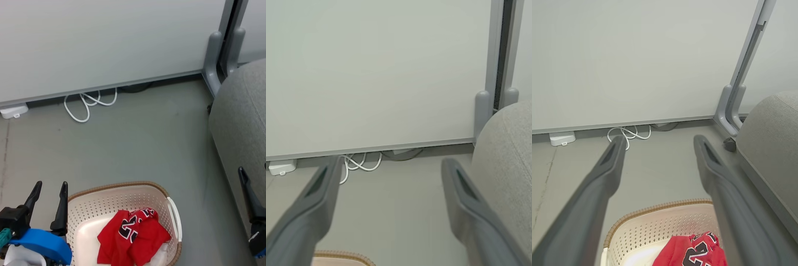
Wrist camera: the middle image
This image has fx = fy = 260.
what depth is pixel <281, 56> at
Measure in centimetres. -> Approx. 69.9 centimetres
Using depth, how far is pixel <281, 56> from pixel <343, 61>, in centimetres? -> Approx. 17.4 centimetres
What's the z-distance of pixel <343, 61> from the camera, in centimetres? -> Approx. 70.3 centimetres
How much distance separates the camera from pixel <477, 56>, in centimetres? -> Approx. 69.2 centimetres
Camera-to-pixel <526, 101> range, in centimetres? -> Approx. 47.0 centimetres
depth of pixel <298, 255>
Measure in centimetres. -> Approx. 6.5 centimetres
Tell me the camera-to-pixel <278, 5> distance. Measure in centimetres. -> Approx. 63.0 centimetres
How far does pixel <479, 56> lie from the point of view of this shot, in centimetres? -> Approx. 69.2 centimetres
